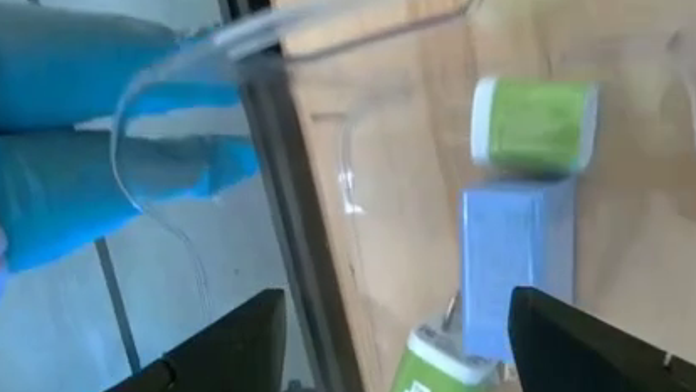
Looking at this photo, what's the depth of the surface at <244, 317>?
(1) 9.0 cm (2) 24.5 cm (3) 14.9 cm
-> 1
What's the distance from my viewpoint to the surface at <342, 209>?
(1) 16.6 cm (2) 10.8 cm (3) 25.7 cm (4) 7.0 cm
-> 3
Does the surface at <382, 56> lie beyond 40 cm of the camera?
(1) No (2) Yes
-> 1
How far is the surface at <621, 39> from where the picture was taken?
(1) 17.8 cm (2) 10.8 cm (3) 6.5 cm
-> 1
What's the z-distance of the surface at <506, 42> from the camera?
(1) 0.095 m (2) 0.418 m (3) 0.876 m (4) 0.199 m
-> 4
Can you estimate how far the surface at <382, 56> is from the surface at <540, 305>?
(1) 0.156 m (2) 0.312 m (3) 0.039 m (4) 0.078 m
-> 1
